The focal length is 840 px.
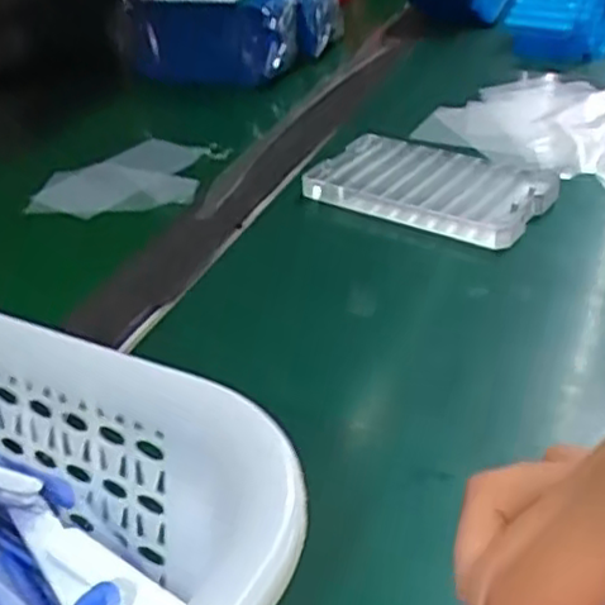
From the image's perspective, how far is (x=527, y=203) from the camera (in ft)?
1.39

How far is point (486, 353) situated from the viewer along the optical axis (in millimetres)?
373

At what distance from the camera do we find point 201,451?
20.6cm

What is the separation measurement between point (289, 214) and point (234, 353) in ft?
0.28

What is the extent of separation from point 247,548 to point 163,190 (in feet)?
1.14

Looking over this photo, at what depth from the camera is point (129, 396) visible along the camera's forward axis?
0.22m

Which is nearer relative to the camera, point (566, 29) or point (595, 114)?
point (595, 114)

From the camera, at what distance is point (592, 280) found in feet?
1.26

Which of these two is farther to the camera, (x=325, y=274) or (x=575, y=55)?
(x=575, y=55)

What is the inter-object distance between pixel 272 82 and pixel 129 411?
45.1 centimetres

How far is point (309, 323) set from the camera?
1.369 ft

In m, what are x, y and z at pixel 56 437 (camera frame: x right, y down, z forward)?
(-0.069, 0.038, 0.232)

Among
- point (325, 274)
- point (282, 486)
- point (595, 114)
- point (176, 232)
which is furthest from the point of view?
point (595, 114)

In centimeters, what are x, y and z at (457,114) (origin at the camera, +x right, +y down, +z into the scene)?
(9.9, -12.0, 54.0)

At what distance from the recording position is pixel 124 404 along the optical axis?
0.22 meters

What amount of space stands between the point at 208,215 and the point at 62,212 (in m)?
0.10

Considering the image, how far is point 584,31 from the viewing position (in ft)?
2.08

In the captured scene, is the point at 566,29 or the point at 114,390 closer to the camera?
the point at 114,390

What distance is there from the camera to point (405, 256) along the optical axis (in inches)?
16.35

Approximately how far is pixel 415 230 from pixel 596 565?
10.86 inches

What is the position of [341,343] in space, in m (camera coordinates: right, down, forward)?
(0.019, 0.020, 0.405)

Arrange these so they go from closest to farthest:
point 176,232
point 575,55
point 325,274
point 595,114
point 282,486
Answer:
point 282,486 → point 325,274 → point 176,232 → point 595,114 → point 575,55

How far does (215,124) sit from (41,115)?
958 millimetres
